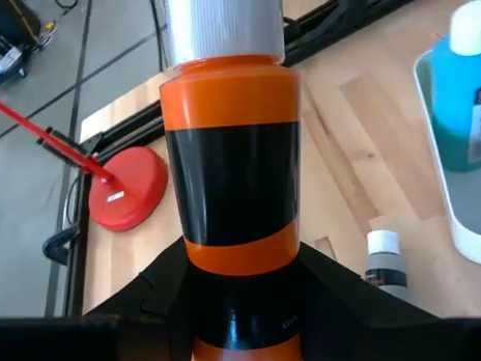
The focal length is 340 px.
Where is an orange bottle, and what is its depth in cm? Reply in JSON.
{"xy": [230, 98], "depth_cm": 6.9}
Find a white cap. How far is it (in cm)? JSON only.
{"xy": [219, 27], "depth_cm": 7.0}
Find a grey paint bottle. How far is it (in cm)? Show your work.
Position in the image: (387, 265)
Opposite edges: (367, 269), (405, 264)
Size in pixels = √((405 − 367)² + (269 − 264)²) = 38 px
True size ≈ 3.2 cm
Depth = focal length × true size ÷ size in pixels = 340 × 3.2 ÷ 38 = 28.6 cm
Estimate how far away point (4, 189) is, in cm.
260.4
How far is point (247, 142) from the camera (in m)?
0.072
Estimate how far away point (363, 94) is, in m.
0.428
